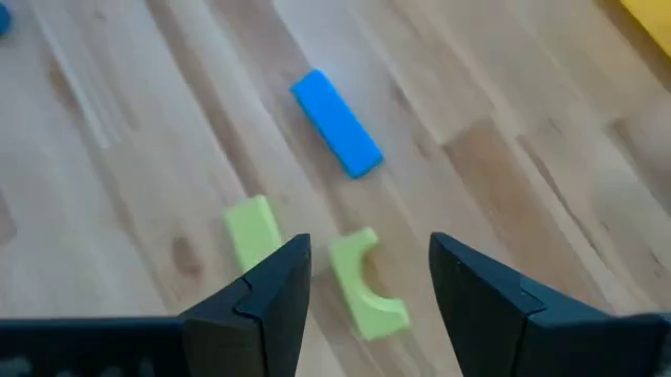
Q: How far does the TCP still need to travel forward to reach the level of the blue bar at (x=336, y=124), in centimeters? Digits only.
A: 12.6
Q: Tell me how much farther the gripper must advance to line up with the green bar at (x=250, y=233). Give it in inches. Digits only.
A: 4.2
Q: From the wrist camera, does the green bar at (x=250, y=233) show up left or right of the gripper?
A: left
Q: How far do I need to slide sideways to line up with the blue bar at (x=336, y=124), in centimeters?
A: left by 1.3
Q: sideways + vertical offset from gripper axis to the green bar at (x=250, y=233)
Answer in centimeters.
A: left by 7.1, down by 5.1
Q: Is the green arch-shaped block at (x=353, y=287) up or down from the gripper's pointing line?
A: down
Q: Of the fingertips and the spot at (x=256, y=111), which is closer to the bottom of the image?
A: the fingertips
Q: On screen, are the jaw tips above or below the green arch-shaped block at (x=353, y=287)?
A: above
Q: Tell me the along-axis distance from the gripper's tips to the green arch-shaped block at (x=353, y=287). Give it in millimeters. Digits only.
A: 72
